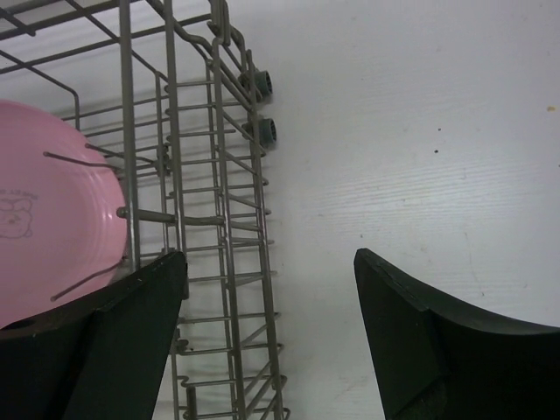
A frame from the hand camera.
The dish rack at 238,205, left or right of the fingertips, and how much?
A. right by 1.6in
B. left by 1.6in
B.
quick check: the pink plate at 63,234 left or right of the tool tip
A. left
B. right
A.
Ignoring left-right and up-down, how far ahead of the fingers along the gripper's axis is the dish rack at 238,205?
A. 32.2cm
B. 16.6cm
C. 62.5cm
B.
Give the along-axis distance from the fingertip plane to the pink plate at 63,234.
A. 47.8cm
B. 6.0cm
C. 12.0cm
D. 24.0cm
C.
